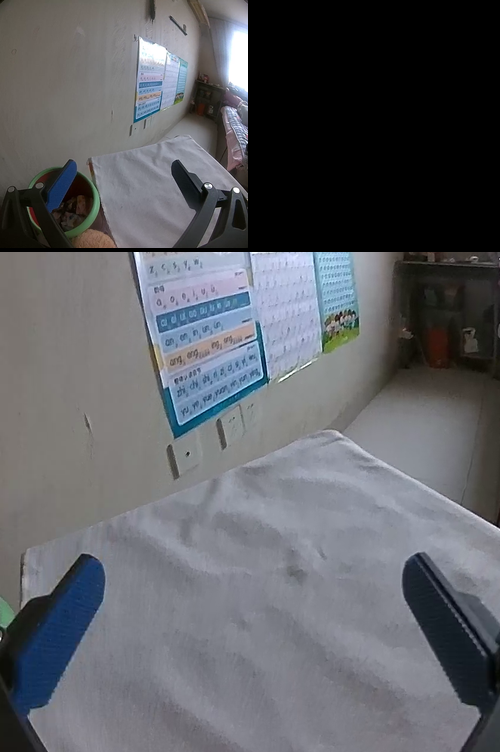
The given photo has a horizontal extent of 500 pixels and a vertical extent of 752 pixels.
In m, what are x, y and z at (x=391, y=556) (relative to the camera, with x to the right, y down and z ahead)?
(0.153, 0.062, 0.377)

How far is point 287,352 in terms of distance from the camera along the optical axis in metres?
1.106

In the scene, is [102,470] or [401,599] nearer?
[401,599]

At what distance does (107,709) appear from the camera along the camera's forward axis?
0.888 feet

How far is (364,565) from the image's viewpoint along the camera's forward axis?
37.4cm

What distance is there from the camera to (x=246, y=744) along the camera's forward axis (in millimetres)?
240

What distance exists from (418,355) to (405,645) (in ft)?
7.655

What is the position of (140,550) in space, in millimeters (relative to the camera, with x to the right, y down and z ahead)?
(-137, 63, 447)

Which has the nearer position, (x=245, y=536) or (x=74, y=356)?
(x=245, y=536)

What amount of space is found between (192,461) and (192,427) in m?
0.088

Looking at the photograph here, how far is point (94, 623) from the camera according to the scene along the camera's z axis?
355 millimetres

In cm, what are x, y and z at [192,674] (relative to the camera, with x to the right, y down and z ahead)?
(-5.0, 15.6, 30.0)

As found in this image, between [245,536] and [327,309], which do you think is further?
[327,309]

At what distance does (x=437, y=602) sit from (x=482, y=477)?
1.292 m

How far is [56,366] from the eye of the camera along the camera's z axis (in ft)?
1.820

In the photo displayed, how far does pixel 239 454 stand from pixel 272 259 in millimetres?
601

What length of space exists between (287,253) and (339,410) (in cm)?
71.6

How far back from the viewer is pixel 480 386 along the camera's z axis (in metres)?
1.746

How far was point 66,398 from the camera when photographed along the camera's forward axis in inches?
23.19

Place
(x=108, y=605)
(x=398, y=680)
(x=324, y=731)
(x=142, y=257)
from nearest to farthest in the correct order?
(x=324, y=731)
(x=398, y=680)
(x=108, y=605)
(x=142, y=257)

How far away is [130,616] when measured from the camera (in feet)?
1.184

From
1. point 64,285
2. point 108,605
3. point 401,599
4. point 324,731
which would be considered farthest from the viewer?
point 64,285

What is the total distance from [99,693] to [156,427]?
60.8 centimetres
